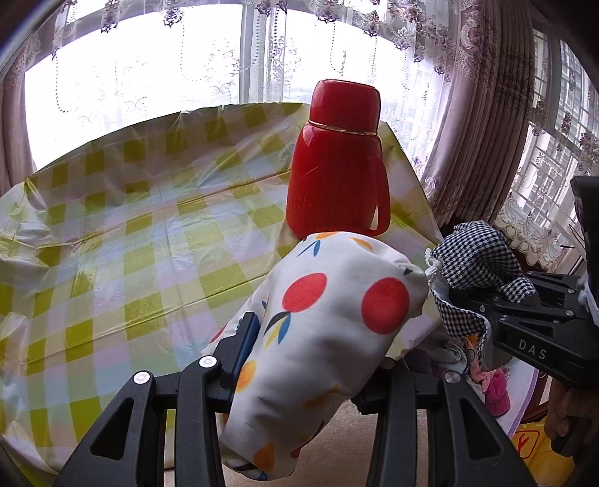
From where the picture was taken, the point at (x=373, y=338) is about 6.7 centimetres away.
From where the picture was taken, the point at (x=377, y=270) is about 7.3 centimetres away.
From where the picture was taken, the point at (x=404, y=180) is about 37.8 centimetres away.
